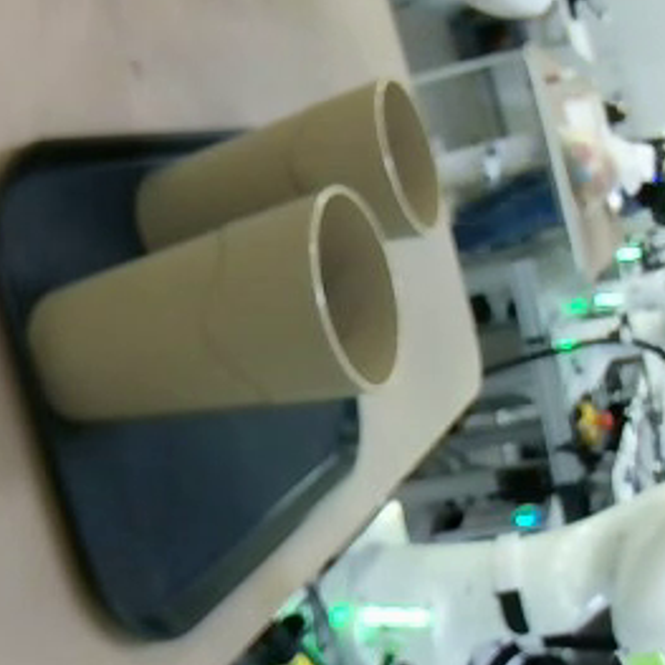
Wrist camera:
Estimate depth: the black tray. 0.506 m
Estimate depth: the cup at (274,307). 0.345 m
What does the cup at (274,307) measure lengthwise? 0.167 m
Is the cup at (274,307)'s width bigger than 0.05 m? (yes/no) Yes
